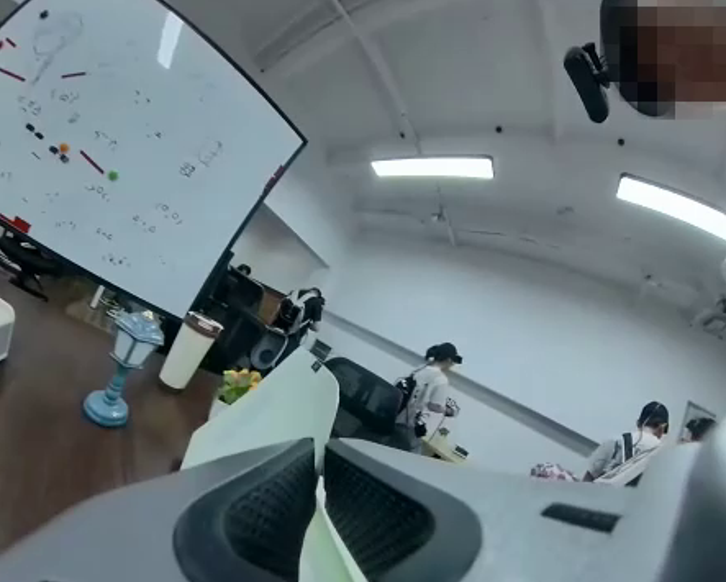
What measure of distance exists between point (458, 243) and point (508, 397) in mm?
2090

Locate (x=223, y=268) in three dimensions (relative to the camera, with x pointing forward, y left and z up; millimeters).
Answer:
(830, 515, 97)

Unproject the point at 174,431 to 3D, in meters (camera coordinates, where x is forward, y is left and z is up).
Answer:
(0.316, 0.331, -0.251)

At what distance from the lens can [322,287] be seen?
4.193 metres

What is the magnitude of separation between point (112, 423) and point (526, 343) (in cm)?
314.9

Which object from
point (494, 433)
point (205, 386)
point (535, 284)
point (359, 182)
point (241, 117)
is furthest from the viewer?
point (359, 182)

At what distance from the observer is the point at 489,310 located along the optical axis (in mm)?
2852

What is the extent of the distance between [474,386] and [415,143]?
2.667 m

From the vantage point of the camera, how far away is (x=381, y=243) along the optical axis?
4125 mm

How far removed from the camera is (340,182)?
386.4 cm

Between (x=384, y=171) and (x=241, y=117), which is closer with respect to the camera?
(x=241, y=117)

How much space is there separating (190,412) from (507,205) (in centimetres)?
328.4

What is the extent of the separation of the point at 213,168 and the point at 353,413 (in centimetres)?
100.3

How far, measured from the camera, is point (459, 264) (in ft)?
10.879

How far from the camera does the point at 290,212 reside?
3.359 meters

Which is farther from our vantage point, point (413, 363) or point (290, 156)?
point (413, 363)

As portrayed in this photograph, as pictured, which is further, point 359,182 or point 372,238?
point 372,238

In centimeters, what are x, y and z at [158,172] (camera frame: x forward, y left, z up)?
(59.1, 62.6, 40.3)

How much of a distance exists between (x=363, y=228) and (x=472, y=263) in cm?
205.3

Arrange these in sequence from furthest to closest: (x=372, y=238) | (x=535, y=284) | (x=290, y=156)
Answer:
1. (x=372, y=238)
2. (x=535, y=284)
3. (x=290, y=156)

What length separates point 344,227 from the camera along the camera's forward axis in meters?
4.219

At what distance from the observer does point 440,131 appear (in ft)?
7.861

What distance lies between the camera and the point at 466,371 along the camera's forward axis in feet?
8.684
